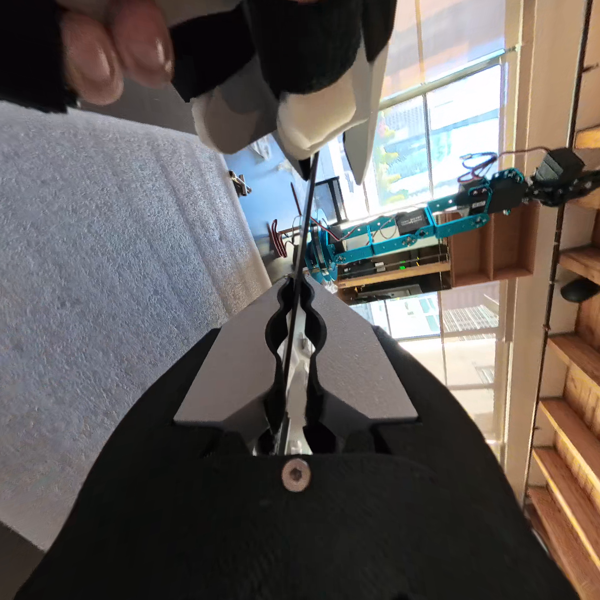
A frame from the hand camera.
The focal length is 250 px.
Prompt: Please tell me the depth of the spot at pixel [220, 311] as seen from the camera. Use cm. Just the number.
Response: 23.4

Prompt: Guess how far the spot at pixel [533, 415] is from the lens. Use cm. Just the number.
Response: 372.1

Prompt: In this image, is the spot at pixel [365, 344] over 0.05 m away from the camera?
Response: yes

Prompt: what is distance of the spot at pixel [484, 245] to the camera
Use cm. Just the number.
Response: 294.4

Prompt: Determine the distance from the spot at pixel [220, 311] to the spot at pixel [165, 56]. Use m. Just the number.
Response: 0.177

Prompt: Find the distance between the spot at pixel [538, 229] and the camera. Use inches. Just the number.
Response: 110.8

